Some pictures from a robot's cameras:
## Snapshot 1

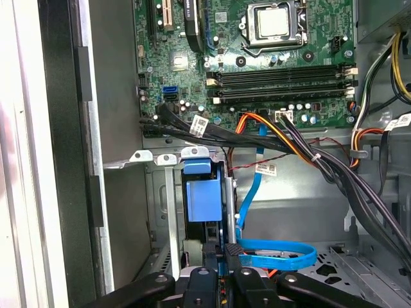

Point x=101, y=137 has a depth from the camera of 16 cm.
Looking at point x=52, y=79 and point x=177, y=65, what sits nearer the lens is point x=52, y=79.
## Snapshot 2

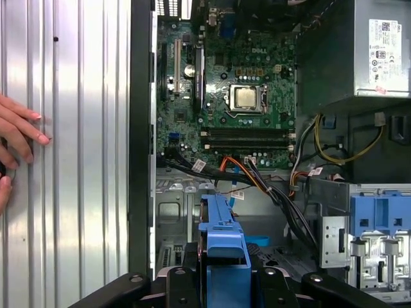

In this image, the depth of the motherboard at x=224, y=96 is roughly 43 cm.
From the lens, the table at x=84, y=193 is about 42 cm away.
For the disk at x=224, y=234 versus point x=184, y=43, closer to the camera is the disk at x=224, y=234.
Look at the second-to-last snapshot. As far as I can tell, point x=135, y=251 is 25 cm from the camera.
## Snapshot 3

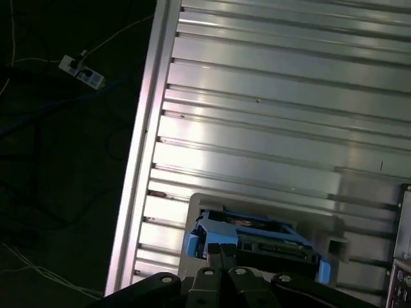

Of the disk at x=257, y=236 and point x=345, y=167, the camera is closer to the disk at x=257, y=236.
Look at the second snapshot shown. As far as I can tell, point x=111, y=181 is 43 cm from the camera.
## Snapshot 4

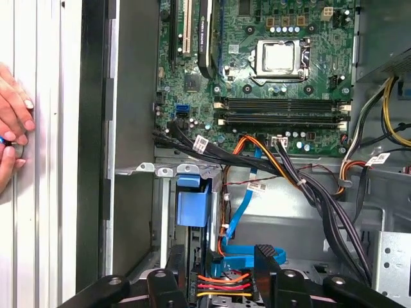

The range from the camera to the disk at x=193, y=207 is 20 cm.
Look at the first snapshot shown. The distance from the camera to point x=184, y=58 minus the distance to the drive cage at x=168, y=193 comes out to 13 cm.
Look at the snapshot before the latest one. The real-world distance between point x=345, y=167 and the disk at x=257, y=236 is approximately 20 cm.
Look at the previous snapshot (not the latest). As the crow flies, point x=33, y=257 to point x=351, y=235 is 145 cm.
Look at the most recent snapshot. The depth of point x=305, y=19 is 31 cm.
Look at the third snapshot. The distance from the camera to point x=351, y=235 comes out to 35 cm.
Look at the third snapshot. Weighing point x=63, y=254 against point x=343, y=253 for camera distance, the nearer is point x=343, y=253.
